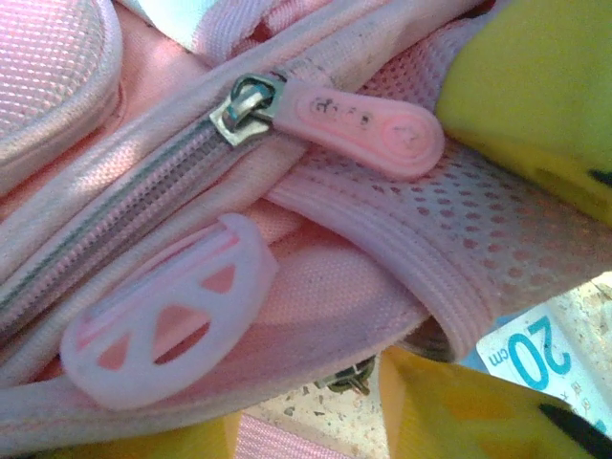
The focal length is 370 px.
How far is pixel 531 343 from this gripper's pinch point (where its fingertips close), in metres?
0.128

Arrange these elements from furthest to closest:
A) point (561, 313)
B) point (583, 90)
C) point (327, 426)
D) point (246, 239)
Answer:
point (561, 313) > point (327, 426) > point (246, 239) > point (583, 90)

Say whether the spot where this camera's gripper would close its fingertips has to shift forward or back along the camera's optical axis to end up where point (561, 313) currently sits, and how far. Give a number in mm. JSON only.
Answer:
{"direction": "forward", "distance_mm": 97}

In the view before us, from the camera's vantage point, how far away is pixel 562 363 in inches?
6.65

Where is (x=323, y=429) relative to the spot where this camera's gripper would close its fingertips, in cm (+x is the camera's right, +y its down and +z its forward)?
(0.6, 4.4, 5.1)

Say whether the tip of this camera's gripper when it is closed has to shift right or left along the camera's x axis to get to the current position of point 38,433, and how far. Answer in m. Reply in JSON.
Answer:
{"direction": "left", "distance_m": 0.040}

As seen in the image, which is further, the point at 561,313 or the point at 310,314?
the point at 561,313

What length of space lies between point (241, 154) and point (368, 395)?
124mm

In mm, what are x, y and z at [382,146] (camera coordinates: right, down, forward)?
(13, -14, 64)

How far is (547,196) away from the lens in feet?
0.191

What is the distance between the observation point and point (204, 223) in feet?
0.222

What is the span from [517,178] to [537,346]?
0.474 feet

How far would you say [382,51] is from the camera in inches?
3.00

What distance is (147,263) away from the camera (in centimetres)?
6.4

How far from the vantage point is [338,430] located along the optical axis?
145mm

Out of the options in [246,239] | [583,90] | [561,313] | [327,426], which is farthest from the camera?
[561,313]

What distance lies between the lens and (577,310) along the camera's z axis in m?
0.193

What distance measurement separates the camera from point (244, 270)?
0.197ft

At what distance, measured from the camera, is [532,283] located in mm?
55

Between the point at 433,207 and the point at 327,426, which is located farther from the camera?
the point at 327,426

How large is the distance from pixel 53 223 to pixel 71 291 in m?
0.012

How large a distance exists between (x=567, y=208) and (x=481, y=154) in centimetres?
1.6

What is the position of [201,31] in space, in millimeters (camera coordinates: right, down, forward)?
(-25, -47, 89)

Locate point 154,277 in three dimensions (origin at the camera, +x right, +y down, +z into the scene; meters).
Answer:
(-0.025, 0.008, 0.061)

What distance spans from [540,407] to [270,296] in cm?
4.9

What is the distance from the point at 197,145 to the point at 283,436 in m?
0.121
